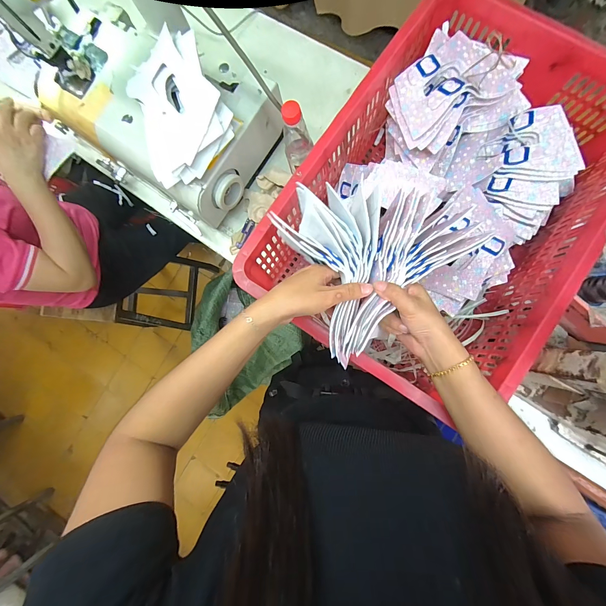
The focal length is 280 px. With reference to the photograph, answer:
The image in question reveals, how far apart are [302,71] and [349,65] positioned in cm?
10.6

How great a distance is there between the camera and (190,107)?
0.452m

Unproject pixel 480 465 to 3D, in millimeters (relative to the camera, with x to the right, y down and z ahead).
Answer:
(135, 124, 215)

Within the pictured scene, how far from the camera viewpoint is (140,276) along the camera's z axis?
848 mm

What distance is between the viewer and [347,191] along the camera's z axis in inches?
22.37

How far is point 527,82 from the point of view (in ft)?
1.632

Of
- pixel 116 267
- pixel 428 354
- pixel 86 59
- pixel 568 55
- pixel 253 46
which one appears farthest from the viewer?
pixel 116 267

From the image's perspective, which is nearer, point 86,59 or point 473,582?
point 473,582

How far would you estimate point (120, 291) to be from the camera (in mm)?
842

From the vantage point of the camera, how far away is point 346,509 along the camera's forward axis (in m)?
0.201

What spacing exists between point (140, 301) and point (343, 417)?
1329 millimetres

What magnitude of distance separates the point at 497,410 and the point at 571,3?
6.425 ft

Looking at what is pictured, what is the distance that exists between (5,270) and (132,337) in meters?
1.102

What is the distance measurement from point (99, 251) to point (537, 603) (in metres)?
0.942

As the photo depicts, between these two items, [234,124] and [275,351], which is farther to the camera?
[275,351]

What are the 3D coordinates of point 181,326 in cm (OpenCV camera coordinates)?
(-50.2, 9.7, 117.3)

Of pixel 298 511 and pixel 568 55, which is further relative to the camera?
pixel 568 55

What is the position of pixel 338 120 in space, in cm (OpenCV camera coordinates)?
(5.5, -28.5, 44.1)

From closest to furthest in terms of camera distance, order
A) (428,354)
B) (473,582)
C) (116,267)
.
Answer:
1. (473,582)
2. (428,354)
3. (116,267)

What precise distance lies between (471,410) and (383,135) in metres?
0.563

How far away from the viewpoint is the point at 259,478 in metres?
0.214

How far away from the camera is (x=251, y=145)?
56.1 cm

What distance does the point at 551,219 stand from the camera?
523mm
